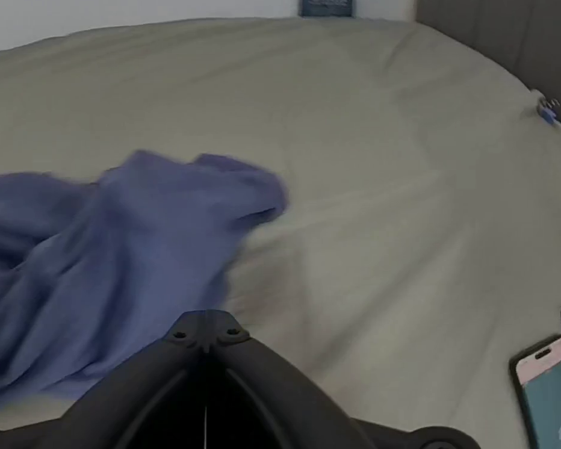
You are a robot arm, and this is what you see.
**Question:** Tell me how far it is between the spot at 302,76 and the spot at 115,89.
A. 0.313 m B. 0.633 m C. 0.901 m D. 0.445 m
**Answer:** A. 0.313 m

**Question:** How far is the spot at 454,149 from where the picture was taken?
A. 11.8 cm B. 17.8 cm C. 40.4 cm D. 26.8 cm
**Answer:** C. 40.4 cm

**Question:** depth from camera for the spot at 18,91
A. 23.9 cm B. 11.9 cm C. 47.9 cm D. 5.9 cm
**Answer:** C. 47.9 cm

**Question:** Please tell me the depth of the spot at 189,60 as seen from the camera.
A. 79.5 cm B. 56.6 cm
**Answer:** B. 56.6 cm

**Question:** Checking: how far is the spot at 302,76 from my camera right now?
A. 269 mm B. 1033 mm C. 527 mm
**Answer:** C. 527 mm

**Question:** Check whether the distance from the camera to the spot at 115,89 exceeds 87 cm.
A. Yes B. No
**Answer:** B. No

